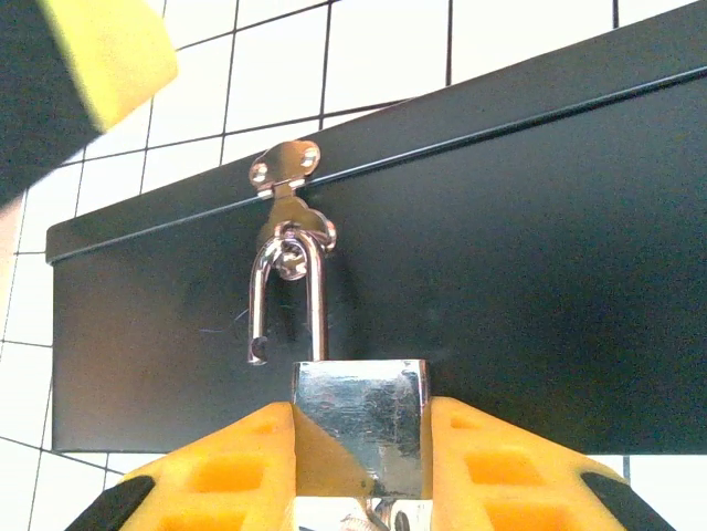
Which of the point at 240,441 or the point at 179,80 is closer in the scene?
the point at 240,441

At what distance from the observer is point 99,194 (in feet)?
1.476

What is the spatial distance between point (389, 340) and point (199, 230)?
0.223ft

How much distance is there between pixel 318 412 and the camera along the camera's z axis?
0.267ft

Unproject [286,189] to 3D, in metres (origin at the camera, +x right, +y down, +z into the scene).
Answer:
(-0.017, -0.021, 0.114)

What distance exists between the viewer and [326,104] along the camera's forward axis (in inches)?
13.37

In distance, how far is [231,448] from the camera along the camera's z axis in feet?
0.240

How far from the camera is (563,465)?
65mm

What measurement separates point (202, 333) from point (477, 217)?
86mm

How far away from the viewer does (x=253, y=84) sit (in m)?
0.377

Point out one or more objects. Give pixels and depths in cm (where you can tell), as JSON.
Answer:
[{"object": "padlock", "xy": [360, 403], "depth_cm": 8.0}, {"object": "box", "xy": [530, 277]}]

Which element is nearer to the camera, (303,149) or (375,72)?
(303,149)

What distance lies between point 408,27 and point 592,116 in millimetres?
265

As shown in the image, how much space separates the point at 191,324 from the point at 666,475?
0.778 ft

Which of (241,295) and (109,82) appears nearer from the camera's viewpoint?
(109,82)

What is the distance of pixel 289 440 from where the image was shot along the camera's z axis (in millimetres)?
76

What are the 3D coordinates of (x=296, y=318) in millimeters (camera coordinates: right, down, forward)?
(-15, 12, 113)

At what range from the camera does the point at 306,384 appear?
0.274 feet
